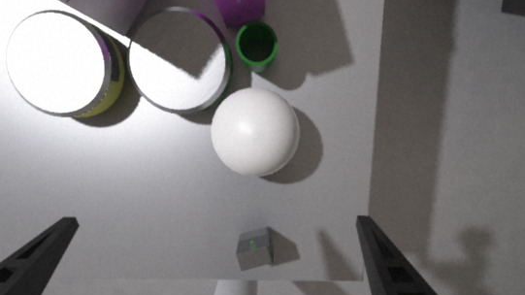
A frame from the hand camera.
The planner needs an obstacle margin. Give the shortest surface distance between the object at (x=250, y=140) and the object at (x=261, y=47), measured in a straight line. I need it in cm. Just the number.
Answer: 1.6
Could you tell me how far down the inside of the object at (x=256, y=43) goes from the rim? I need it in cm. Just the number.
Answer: 4.8
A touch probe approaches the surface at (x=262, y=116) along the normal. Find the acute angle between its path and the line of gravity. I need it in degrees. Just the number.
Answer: 24
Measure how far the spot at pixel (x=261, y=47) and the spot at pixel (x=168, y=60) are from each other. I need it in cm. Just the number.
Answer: 8.4
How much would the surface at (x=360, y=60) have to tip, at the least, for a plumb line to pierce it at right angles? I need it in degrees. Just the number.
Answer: 0
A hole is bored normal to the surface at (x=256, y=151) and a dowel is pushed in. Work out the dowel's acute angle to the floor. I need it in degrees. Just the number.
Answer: 69
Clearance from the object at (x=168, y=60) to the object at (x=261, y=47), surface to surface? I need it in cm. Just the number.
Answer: 0.7
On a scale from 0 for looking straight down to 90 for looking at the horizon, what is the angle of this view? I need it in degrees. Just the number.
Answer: 6
